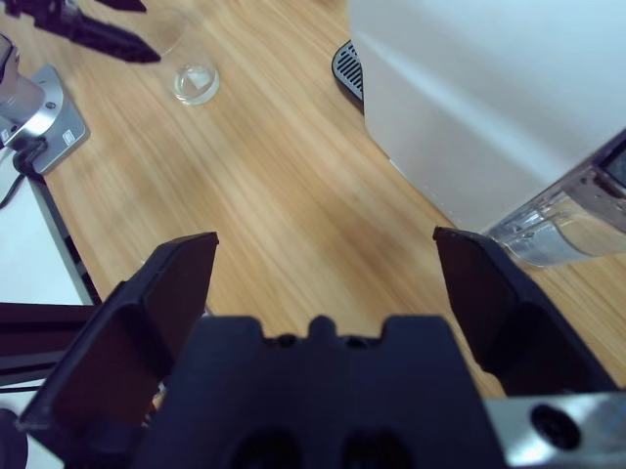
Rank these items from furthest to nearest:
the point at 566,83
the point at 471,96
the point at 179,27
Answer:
the point at 179,27
the point at 471,96
the point at 566,83

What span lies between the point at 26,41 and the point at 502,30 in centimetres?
76.1

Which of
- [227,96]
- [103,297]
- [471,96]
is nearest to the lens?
[471,96]

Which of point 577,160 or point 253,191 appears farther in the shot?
point 253,191

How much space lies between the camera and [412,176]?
0.310 meters

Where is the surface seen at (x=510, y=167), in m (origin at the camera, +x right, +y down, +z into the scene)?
(0.118, -0.051, 0.181)

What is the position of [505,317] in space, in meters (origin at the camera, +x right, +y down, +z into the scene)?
(0.049, 0.018, 0.077)

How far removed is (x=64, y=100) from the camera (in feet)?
1.368

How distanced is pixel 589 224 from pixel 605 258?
0.159 metres

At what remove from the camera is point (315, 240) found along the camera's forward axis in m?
0.329

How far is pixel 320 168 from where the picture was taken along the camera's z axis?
0.344 metres

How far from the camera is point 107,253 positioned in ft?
1.216

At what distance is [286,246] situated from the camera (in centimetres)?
33.3

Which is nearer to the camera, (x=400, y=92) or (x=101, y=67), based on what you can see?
(x=400, y=92)

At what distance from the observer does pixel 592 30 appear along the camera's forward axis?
0.112m

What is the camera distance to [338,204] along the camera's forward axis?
0.333m

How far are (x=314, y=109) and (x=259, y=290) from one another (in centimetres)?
23.1

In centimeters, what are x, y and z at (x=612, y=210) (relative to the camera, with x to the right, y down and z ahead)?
(15.1, -2.0, 14.7)

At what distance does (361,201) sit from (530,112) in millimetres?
192

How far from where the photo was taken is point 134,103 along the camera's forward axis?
412 mm

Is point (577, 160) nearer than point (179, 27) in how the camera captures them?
Yes

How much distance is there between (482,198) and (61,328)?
332mm

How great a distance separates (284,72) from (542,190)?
33.6 cm
